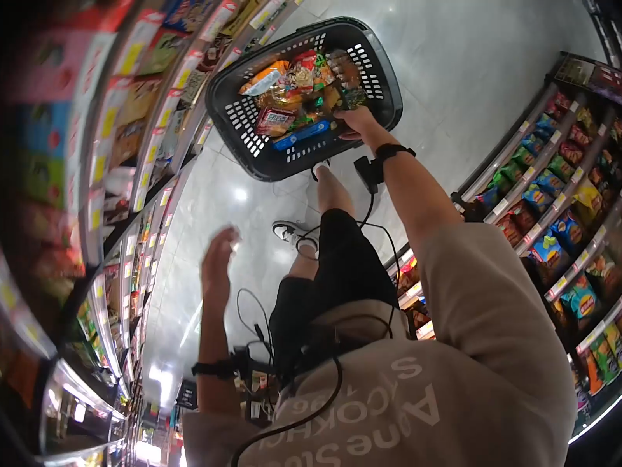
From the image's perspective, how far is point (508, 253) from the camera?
19.3cm

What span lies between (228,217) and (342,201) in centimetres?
76.1

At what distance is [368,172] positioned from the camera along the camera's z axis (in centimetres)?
42.3

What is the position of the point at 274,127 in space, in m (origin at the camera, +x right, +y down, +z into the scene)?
(-0.133, -0.373, 0.785)

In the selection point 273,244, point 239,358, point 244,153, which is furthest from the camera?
point 273,244

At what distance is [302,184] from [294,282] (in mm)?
587

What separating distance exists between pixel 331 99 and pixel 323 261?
1.416ft

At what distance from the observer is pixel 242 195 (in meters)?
1.225

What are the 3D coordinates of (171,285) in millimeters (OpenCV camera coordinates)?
(-1100, 401, 1617)

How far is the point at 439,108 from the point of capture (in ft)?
3.230

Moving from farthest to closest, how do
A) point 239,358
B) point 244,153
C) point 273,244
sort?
point 273,244 → point 244,153 → point 239,358

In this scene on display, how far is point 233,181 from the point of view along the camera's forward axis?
118.1 centimetres

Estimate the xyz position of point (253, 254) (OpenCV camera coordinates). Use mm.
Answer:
(-352, 128, 1426)

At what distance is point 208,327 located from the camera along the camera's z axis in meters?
0.370

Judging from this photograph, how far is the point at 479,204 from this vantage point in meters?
1.115

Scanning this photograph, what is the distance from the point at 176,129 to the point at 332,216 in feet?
1.879

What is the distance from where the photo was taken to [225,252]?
1.257ft

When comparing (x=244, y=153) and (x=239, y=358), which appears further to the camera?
(x=244, y=153)

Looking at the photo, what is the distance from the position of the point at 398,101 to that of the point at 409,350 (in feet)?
2.143

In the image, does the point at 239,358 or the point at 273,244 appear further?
the point at 273,244

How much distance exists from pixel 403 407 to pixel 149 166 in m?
0.676

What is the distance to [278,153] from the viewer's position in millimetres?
774
